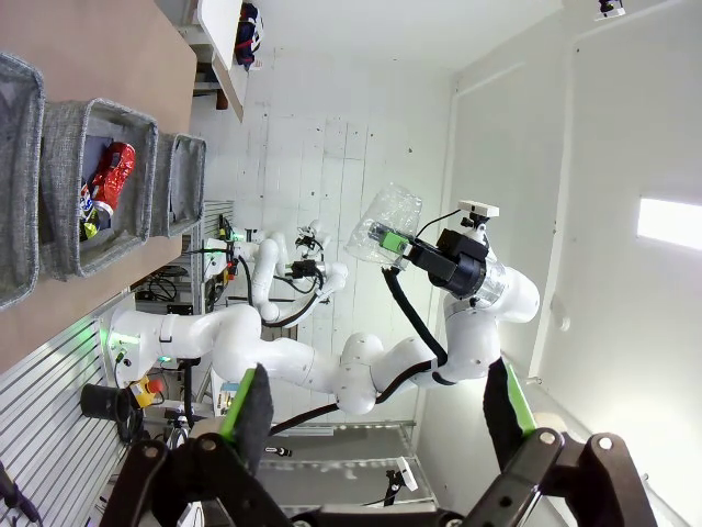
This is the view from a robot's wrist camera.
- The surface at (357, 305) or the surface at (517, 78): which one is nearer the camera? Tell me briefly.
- Going with the surface at (517, 78).
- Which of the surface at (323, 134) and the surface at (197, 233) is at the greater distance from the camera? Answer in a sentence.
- The surface at (323, 134) is deeper.
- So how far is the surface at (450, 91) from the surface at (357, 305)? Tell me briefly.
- roughly 2.4m
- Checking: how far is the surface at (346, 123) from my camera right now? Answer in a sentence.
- It's roughly 3.7m from the lens.
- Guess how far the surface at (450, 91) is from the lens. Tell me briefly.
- 3.8m.
